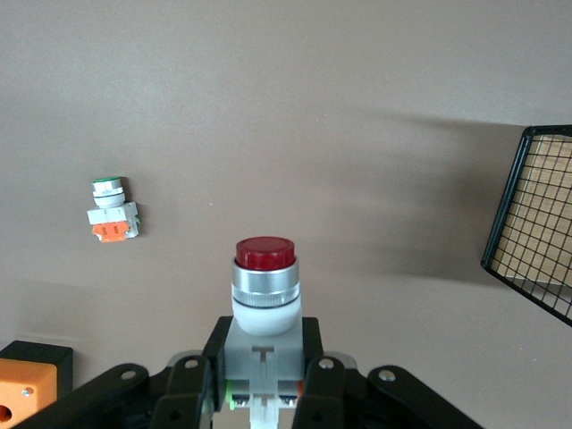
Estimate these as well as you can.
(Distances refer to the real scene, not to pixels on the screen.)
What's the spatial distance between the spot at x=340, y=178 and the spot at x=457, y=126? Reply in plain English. It comes to 13.0 cm.
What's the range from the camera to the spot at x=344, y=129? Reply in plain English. Estimated at 35.1 cm.
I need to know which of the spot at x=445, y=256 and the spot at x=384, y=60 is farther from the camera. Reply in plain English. That's the spot at x=445, y=256.
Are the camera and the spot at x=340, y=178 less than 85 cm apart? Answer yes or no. yes
